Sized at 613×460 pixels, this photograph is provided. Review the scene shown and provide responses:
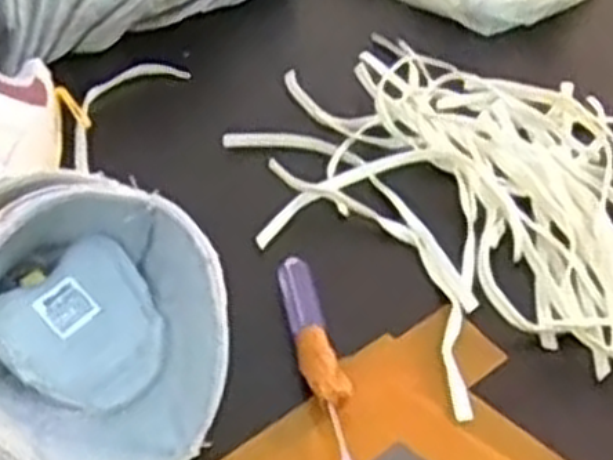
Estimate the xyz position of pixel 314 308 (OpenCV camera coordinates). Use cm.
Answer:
(0.4, 3.6, 49.0)

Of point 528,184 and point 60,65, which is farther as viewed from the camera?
point 60,65

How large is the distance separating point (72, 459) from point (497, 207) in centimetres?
25.1

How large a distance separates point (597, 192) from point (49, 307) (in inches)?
11.35

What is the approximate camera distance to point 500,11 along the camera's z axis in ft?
2.312

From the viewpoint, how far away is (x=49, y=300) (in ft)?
1.488

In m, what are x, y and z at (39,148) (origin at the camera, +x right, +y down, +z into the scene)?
(-0.126, -0.038, 0.505)

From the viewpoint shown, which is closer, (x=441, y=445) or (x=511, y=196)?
(x=441, y=445)

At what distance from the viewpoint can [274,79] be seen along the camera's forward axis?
2.220 ft

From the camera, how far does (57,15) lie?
0.636 m

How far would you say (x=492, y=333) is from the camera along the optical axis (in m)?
0.497

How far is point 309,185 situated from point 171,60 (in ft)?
0.597

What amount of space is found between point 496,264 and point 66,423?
222mm

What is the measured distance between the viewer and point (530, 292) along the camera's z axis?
0.511 meters

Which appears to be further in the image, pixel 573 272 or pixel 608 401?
pixel 573 272

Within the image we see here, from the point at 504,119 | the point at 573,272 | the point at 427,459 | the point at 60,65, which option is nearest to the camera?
the point at 427,459

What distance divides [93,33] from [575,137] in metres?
0.305

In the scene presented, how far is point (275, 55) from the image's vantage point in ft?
2.288

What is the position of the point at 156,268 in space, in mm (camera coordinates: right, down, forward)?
(-64, 17, 463)

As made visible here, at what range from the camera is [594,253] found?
0.530 metres

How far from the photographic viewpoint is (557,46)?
28.93 inches

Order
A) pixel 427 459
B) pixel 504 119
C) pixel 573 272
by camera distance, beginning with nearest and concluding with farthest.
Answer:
1. pixel 427 459
2. pixel 573 272
3. pixel 504 119

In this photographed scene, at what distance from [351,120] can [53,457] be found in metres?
0.278
